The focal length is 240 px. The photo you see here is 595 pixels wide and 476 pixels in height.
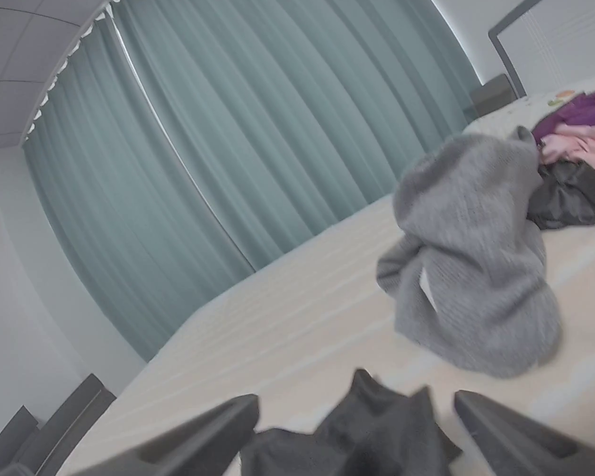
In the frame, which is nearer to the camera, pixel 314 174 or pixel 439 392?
pixel 439 392

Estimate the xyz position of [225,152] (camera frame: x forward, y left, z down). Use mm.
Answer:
(1406, 420, -493)

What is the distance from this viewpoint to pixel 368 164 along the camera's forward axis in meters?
1.263

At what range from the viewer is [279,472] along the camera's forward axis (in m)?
0.114

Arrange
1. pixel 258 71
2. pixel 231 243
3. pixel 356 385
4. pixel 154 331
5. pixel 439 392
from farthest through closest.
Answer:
pixel 154 331 → pixel 231 243 → pixel 258 71 → pixel 356 385 → pixel 439 392

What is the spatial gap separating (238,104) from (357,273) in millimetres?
1315

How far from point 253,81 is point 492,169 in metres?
1.455

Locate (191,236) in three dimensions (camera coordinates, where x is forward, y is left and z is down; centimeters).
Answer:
(157.6, 68.6, -2.2)

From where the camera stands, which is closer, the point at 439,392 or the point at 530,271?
the point at 530,271

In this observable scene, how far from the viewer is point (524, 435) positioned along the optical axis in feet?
0.121

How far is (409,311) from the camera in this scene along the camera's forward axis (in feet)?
0.548

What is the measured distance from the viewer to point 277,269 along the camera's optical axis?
0.906 meters

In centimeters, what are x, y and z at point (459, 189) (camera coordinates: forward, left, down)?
(14.5, -10.9, -3.7)

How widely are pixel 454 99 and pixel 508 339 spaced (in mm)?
1549

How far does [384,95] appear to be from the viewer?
1164 millimetres

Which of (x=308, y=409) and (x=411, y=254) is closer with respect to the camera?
(x=308, y=409)

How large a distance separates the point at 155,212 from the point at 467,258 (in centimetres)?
182.3

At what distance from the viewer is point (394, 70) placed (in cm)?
113.9

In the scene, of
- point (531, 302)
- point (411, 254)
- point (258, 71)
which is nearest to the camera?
point (531, 302)

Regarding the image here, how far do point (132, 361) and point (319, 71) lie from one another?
2.689 meters

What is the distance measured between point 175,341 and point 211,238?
75.4cm

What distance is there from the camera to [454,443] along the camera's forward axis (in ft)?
0.266

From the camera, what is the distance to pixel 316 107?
1250 millimetres
